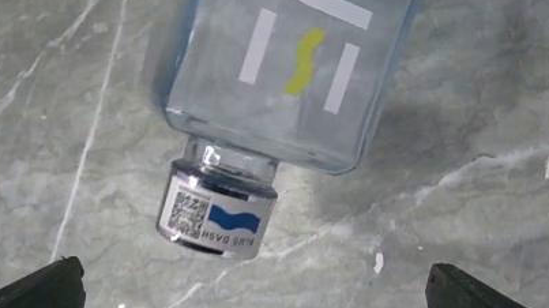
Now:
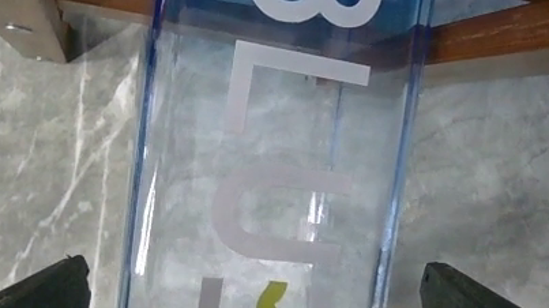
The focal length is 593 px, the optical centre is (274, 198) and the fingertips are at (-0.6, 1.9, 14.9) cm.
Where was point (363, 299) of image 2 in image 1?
[381, 61]
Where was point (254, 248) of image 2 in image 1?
out of view
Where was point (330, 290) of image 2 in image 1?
[357, 48]
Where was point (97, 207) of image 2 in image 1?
[113, 29]
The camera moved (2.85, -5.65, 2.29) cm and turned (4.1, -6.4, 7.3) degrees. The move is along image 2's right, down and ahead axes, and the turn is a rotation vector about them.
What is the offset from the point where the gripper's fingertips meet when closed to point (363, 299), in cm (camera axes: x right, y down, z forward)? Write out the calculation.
Same point in image 1: (381, 61)
Lens distortion: small
Corrected for the turn = (381, 61) rotated by (-4.1, 6.4, -7.3) degrees = (433, 85)
Disparity in y = 85 - 299 = -214 px
Pixels from centre = 85 - 198 = -113 px
Depth = (focal length * move down - pixels from centre * move ahead) / disparity = (593 * (-5.65) - (-113) * 2.29) / (-214) = (-3350.45 - (-258.77)) / (-214) = -3091.68 / (-214) = 14.4 cm
Right of the camera = (x - centre x) * depth / focal length = (363 - 274) * 14.4 / 593 = 2.2 cm
Down from the camera = (y - centre y) * depth / focal length = (299 - 198) * 14.4 / 593 = 2.5 cm
Offset = (right, down, depth) - fingertips = (2.2, 2.5, 14.4) - (-0.6, 1.9, 14.9) = (2.8, 0.6, -0.5) cm
Between the fingers? maybe
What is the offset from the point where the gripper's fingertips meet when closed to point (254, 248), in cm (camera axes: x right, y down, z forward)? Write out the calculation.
Same point in image 1: out of view, so can't triangulate
Depth ~ 12.9 cm
Right of the camera = (x - centre x) * depth / focal length = (254 - 274) * 12.9 / 593 = -0.4 cm
Down from the camera = (y - centre y) * depth / focal length = (248 - 198) * 12.9 / 593 = 1.1 cm
Offset = (right, down, depth) - fingertips = (-0.4, 1.1, 12.9) - (-0.6, 1.9, 14.9) = (0.2, -0.8, -2.0) cm
Between the fingers? no
